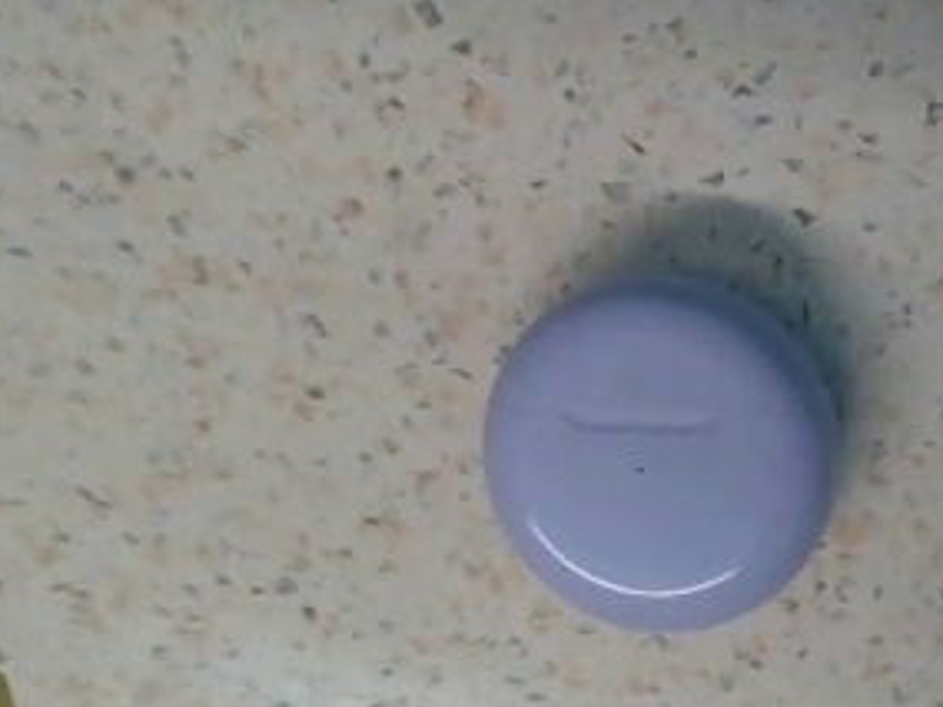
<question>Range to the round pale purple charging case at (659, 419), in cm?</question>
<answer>Looks like 17.3 cm.</answer>
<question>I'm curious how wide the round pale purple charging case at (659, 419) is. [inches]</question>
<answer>I'd put it at 1.9 in.</answer>
